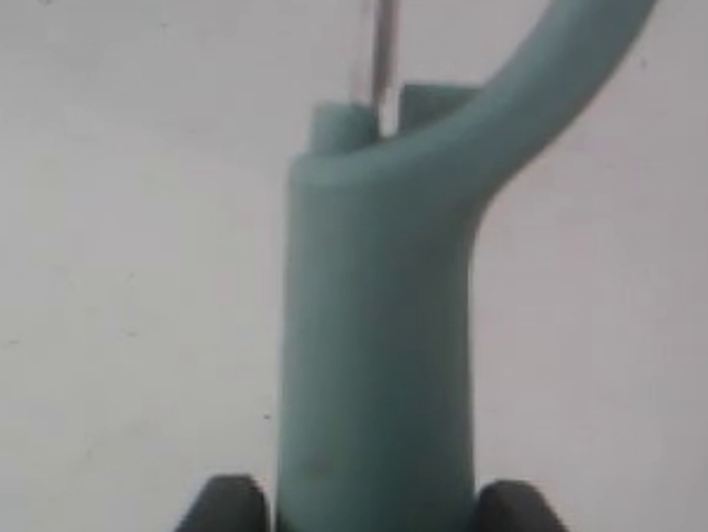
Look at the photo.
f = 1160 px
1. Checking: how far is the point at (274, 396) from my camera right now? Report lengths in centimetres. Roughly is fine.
24 cm
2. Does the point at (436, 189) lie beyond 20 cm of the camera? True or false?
false
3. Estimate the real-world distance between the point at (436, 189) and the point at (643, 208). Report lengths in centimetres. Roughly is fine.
14 cm
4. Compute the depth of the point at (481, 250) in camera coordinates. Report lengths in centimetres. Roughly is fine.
24 cm
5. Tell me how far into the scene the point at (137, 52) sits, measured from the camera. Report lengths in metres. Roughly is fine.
0.24 m
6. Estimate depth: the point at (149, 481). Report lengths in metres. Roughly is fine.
0.24 m
